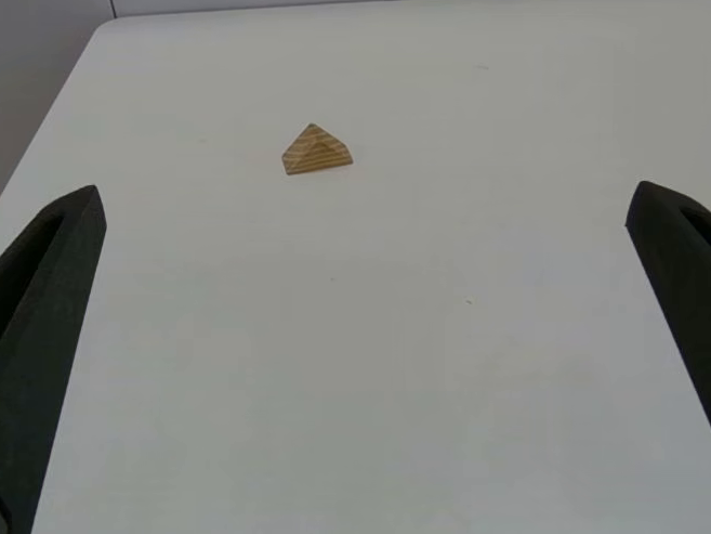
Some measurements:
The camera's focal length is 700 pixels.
Give me the range from the camera to the point at (637,485). In centimeters, please. Round it.
32cm

Distance from the point at (13,391) to the point at (637,485) in centimeters? Round it.
30cm

The point at (145,387) — depth in centimeters? Round it.
36cm

What is the depth value of the point at (602,182) in centimeters? Round it.
48cm

